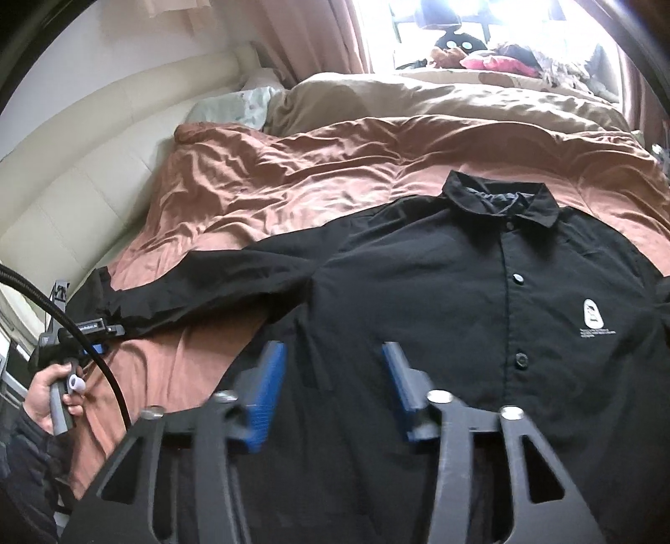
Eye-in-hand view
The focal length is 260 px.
(1) Depth to point (192, 324), please. In cm, please.
Solution: 30.3
(2) Depth to point (496, 229), please. In cm, please.
Solution: 27.6
(3) Depth to point (518, 176), please. In cm, please.
Solution: 37.8
(4) Depth to point (455, 391), please. In cm, please.
Solution: 16.5
(5) Depth to point (309, 114), please. In cm, please.
Solution: 74.3
(6) Depth to point (125, 358), please. In cm, please.
Solution: 28.9
